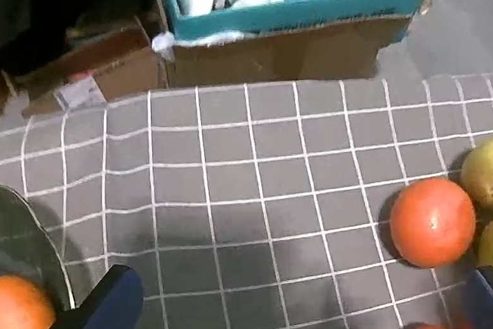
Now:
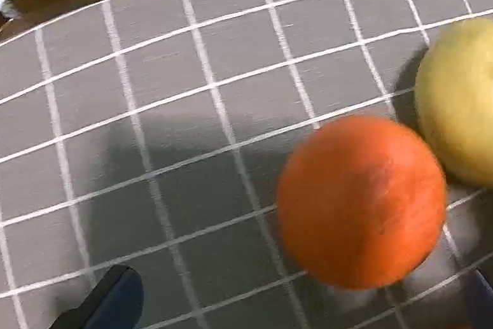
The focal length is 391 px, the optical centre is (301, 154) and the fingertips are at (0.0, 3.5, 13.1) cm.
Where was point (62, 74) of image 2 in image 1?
[260, 121]
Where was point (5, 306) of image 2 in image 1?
[206, 254]
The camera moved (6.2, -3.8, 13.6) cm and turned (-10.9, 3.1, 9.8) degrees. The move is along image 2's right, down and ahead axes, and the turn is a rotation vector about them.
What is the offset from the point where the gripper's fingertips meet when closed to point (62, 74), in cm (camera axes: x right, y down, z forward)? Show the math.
Same point in image 1: (260, 121)
Lens distortion: too large to triangulate
Depth ≈ 16.9 cm
Right of the camera ≈ -12.2 cm
Down from the camera ≈ -4.1 cm
From the fingertips = (right, down, depth) - fingertips = (-12.2, -4.1, 16.9) - (0.0, 3.5, 13.1) = (-12.2, -7.6, 3.8) cm
Between the fingers? no
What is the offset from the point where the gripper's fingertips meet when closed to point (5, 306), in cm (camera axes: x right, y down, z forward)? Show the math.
Same point in image 1: (206, 254)
Lens distortion: too large to triangulate
Depth ≈ 13.0 cm
Right of the camera ≈ -13.5 cm
Down from the camera ≈ 6.9 cm
From the fingertips = (right, down, depth) - fingertips = (-13.5, 6.9, 13.0) - (0.0, 3.5, 13.1) = (-13.5, 3.4, -0.1) cm
Between the fingers? no
